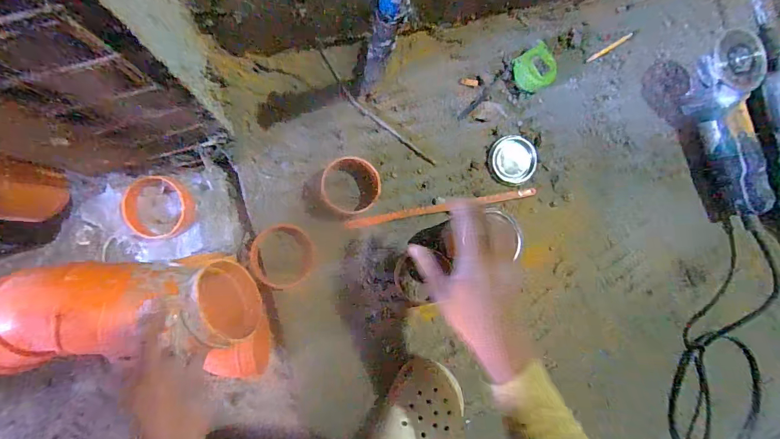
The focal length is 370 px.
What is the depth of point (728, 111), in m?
0.555
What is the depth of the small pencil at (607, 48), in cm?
62.6
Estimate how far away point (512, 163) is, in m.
0.585
